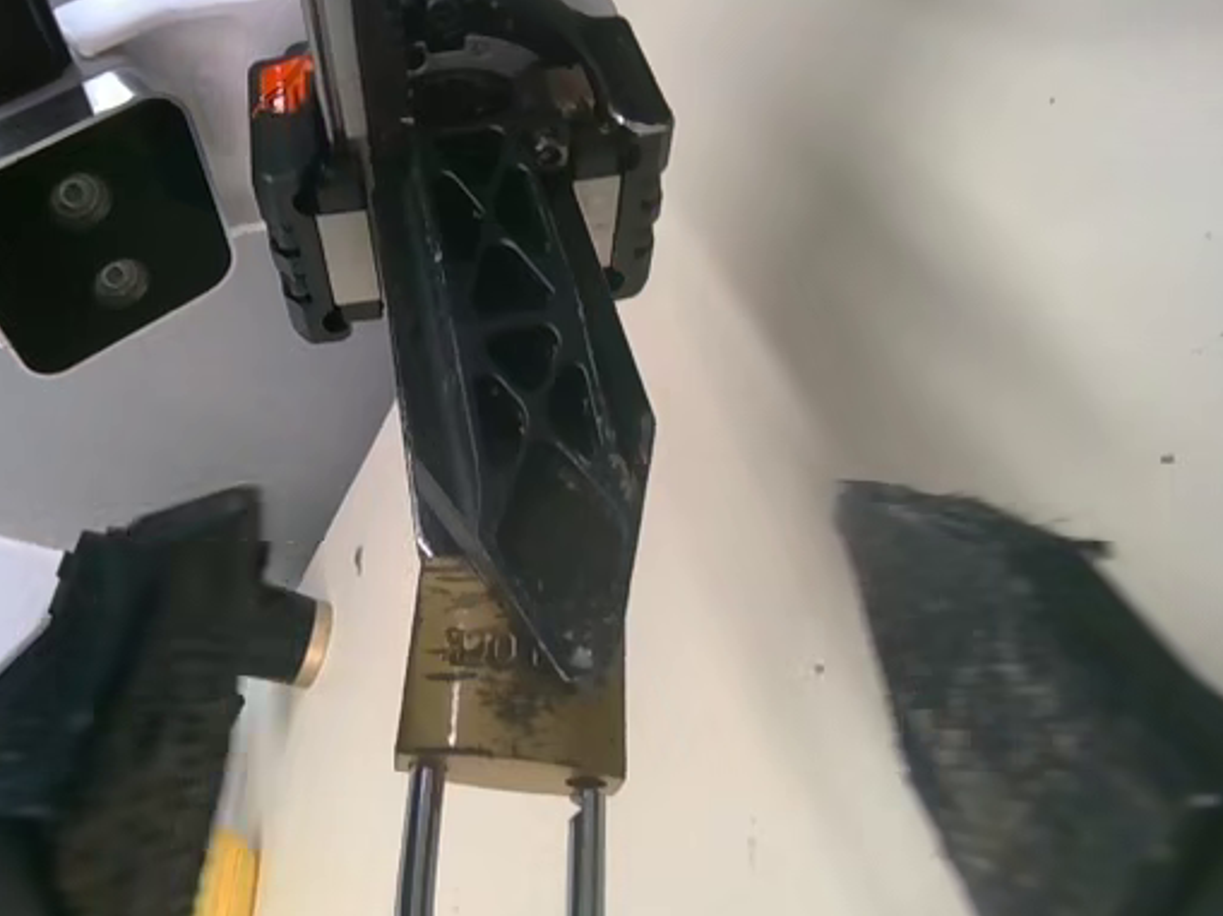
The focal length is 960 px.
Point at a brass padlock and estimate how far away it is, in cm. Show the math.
Location: (491, 720)
Edges: (412, 778), (623, 778)
Apparent span = 623 - 412 = 211 px
True span ≈ 2.2 cm
Distance from the camera = focal length * true span / apparent span = 960 * 2.2 / 211 = 10.0 cm
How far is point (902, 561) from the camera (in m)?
0.09
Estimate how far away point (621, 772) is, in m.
0.10
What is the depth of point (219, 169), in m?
0.16
